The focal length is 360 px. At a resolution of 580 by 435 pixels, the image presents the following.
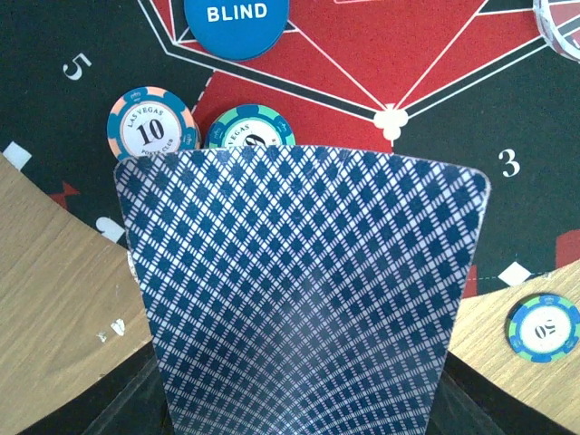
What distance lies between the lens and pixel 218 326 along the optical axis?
0.067 meters

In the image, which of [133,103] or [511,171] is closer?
[133,103]

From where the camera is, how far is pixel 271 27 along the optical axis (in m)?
0.164

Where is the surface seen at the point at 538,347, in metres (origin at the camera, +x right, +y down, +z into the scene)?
(0.138, 0.070, 0.194)

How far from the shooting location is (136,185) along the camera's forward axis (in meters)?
0.057

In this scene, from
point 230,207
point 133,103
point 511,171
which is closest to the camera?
point 230,207

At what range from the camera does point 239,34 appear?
0.164 m

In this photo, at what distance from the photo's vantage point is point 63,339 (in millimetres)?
197

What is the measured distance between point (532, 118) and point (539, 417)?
16.8cm

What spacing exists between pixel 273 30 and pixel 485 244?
0.151 m

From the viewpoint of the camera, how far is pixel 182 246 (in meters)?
0.061

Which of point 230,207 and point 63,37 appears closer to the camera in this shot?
point 230,207

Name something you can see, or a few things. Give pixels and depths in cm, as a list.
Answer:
- wooden desk (45,299): 19.3 cm
- blue disc marked BLIND (236,20): 16.3 cm
- blue-and-green chip (542,328): 19.3 cm
- blue-backed playing card (299,290): 6.4 cm
- teal chip (249,129): 16.2 cm

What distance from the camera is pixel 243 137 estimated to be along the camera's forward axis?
16.3 centimetres

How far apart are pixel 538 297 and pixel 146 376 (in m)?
0.204

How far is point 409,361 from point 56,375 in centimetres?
21.5

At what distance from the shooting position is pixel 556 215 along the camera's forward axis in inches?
7.19

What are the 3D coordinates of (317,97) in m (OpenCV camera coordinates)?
(0.014, -0.060, 0.173)
